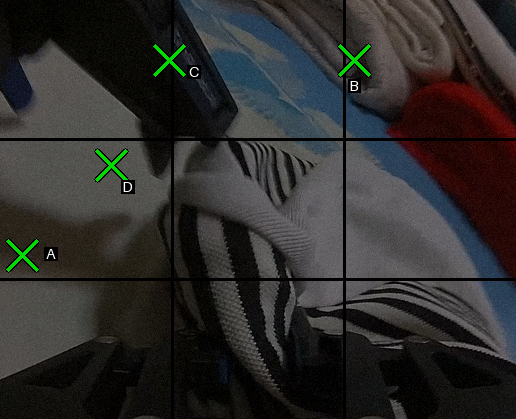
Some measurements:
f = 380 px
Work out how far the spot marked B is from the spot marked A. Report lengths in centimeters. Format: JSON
{"value_cm": 92.5}

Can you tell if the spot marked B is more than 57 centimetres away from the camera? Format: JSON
{"value": true}

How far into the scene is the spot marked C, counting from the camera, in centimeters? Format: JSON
{"value_cm": 10.6}

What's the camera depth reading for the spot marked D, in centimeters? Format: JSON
{"value_cm": 24.9}

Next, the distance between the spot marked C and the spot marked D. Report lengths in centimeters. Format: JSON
{"value_cm": 16.1}

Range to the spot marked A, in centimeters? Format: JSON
{"value_cm": 16.4}

